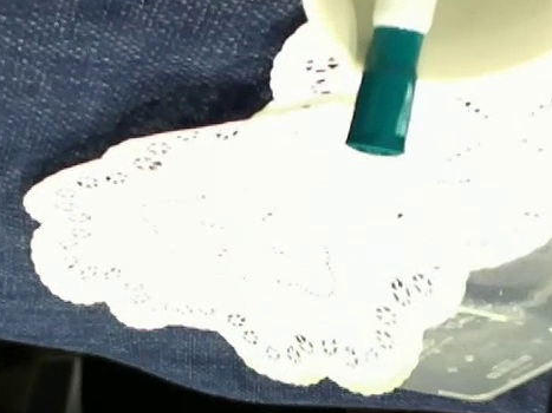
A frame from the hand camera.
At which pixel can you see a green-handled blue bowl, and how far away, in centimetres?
This photo doesn't show any green-handled blue bowl.
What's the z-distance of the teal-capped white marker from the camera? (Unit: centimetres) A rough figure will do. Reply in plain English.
From the lens, the teal-capped white marker is about 25 centimeters away.
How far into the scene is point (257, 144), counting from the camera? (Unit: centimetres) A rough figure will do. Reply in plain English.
The photo places point (257, 144) at a depth of 42 centimeters.
